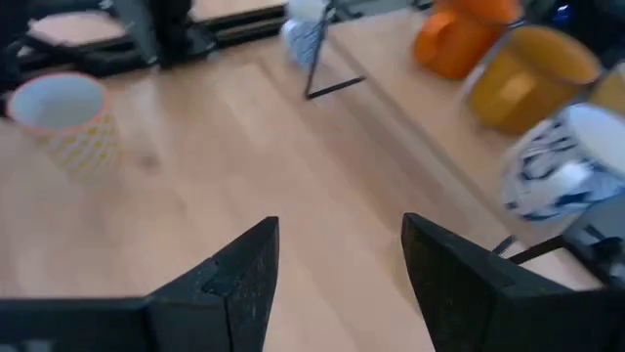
Prompt: Distance between end-effector fingertips and the blue-patterned white mug located at (564, 162)? (in inches) Round it.
Response: 11

Prompt: Teleop check — nudging the hand 20in forward, would it still be short of the orange-rimmed mug located at (57, 107)? Yes or no?
Response: No.

Prompt: Are the gripper fingertips closer than 6in to the handle located at (433, 32)? Yes or no?
Response: No.

Prompt: What planar move lines the claw up with the orange-rimmed mug located at (57, 107), no forward motion? (in inches) Round it.
Response: left by 11; up by 0

